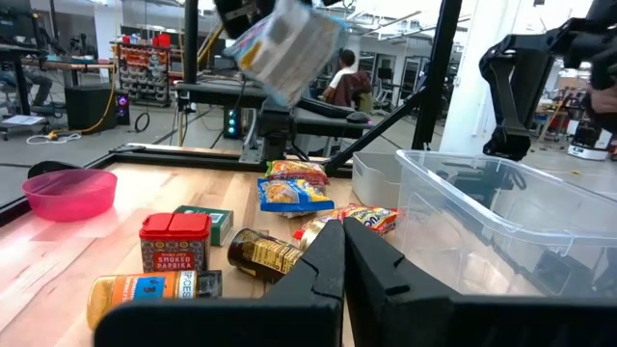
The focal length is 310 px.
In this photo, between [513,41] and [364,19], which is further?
[364,19]

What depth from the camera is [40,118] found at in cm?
329.7

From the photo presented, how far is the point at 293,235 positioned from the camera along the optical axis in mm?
481

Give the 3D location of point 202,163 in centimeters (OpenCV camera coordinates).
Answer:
(-25.7, -3.1, 74.1)

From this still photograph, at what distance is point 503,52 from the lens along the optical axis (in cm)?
70.3

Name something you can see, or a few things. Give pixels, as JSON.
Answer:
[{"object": "packet", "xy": [287, 43]}]

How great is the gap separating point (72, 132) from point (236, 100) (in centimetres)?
316.4

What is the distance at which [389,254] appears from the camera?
0.075 m

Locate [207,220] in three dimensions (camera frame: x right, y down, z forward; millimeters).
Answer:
(-117, 49, 353)

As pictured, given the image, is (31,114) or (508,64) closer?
(508,64)

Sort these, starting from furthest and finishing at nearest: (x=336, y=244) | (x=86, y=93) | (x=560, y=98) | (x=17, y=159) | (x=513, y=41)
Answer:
(x=560, y=98) > (x=86, y=93) > (x=17, y=159) > (x=513, y=41) > (x=336, y=244)

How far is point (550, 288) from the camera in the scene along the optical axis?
0.875 feet

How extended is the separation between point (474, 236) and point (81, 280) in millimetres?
412

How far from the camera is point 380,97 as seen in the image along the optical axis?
489.5 centimetres

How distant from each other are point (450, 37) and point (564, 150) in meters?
5.241

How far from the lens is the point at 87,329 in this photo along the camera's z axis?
0.934 ft

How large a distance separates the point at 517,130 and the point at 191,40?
99.4 cm

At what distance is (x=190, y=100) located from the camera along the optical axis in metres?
1.161
